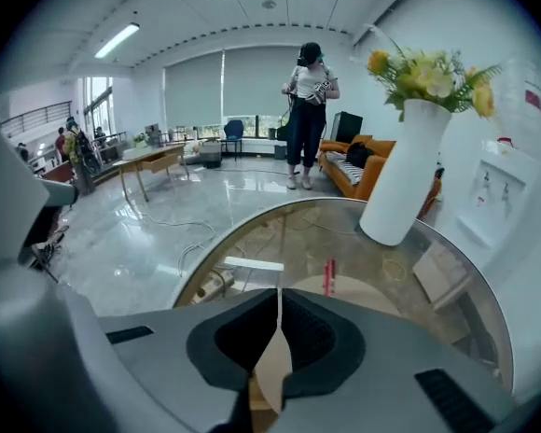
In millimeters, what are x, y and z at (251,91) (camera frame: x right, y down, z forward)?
(-450, -2663, 2467)

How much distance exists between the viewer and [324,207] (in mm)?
315

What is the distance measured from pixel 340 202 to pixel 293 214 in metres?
0.141

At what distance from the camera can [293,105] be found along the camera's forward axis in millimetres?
1202

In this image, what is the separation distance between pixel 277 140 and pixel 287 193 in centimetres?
204.5

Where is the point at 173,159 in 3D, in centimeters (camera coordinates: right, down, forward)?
(-108.4, -63.3, 135.6)

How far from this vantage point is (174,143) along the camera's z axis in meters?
3.200

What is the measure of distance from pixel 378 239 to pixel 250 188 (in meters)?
1.410

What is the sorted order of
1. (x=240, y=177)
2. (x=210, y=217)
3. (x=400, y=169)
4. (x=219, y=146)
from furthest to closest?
(x=219, y=146) → (x=240, y=177) → (x=210, y=217) → (x=400, y=169)

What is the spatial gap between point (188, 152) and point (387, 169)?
330.4 cm

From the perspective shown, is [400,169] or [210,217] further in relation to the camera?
[210,217]

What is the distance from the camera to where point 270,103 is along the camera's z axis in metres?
2.561

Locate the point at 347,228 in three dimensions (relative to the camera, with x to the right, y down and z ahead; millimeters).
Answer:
(151, 23, 255)

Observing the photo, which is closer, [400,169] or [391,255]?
[400,169]

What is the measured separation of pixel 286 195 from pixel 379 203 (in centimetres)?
121.1

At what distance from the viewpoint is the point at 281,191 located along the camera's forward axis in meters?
1.470

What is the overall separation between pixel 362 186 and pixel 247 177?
1405 millimetres

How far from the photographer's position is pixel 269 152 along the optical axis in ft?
9.923

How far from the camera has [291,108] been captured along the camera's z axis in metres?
1.237

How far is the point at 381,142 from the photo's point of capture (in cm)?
118.9

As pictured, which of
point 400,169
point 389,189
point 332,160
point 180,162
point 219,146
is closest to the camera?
point 400,169

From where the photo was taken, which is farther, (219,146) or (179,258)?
(219,146)

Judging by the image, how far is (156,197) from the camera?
4.404 ft
